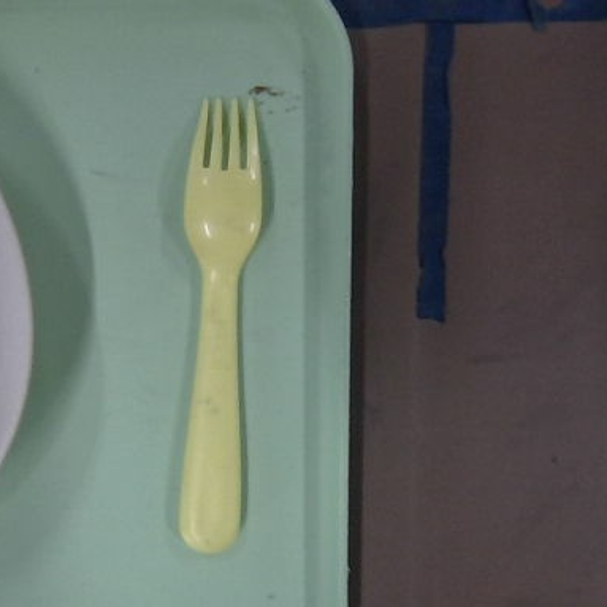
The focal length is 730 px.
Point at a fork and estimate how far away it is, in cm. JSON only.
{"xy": [224, 178], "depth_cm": 25.4}
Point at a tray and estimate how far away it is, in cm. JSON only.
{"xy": [76, 94], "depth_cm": 25.8}
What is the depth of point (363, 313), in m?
0.27
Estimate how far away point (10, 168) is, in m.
0.26
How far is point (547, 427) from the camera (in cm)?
28.0
